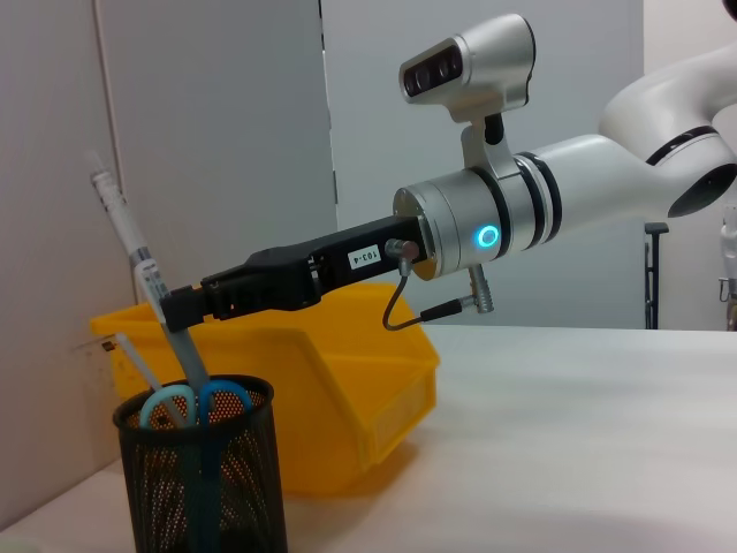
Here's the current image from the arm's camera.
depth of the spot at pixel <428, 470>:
0.501m
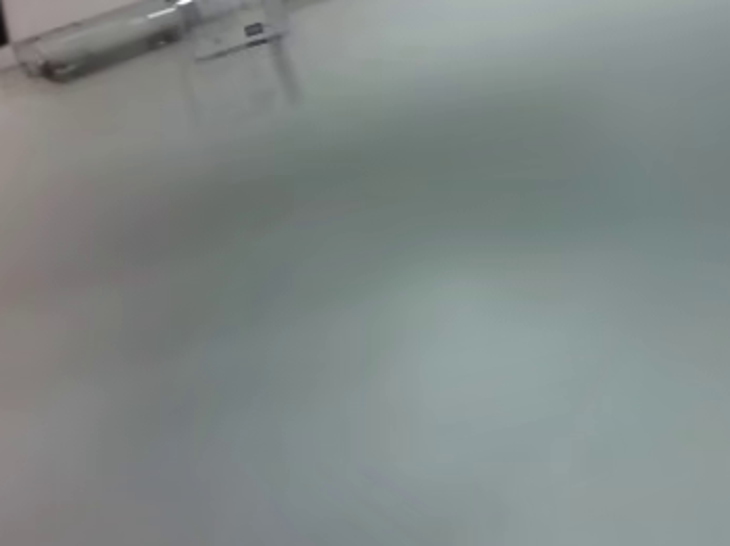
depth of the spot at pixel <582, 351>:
0.304m
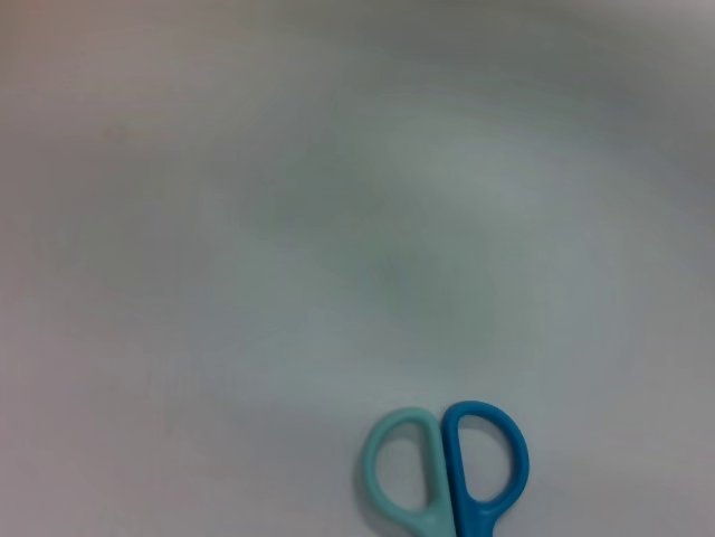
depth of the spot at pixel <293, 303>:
0.228m
